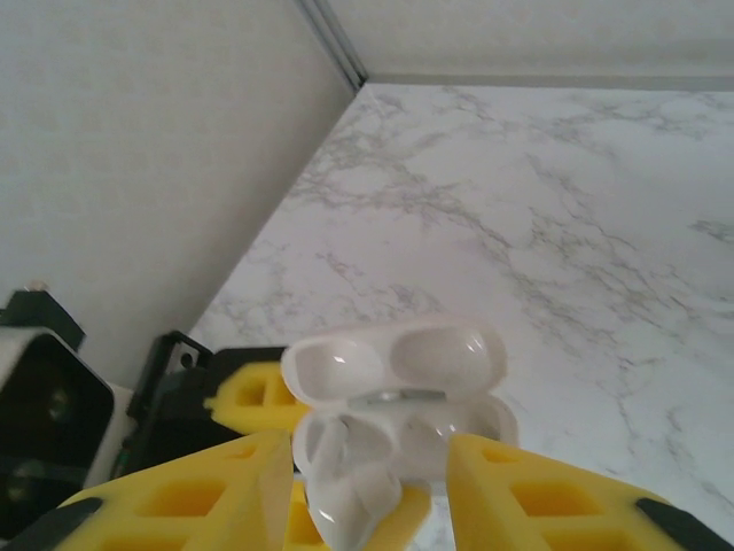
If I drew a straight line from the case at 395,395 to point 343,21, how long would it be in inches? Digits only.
30.9

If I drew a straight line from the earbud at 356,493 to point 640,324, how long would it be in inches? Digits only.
14.8

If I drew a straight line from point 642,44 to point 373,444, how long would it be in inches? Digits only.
23.3

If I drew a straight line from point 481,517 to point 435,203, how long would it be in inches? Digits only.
21.1

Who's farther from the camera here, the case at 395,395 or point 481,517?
case at 395,395

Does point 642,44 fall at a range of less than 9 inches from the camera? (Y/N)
N

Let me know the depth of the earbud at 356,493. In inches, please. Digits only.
4.5

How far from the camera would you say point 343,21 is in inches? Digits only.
29.7

